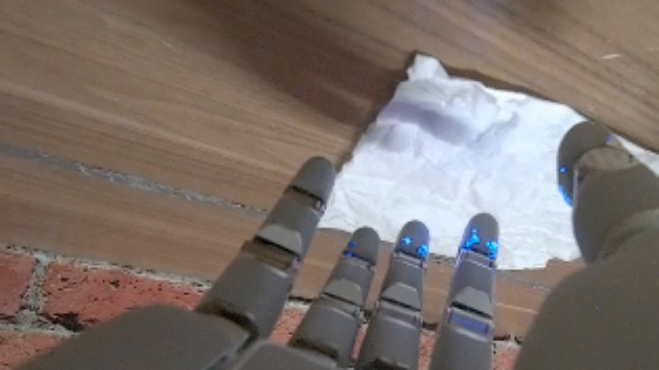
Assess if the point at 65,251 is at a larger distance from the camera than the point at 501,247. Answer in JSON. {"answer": true}
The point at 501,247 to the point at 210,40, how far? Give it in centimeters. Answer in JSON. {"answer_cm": 23.4}
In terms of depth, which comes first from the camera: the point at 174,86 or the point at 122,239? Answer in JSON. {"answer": "point at 174,86"}
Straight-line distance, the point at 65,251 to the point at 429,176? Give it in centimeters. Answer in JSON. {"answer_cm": 41.9}
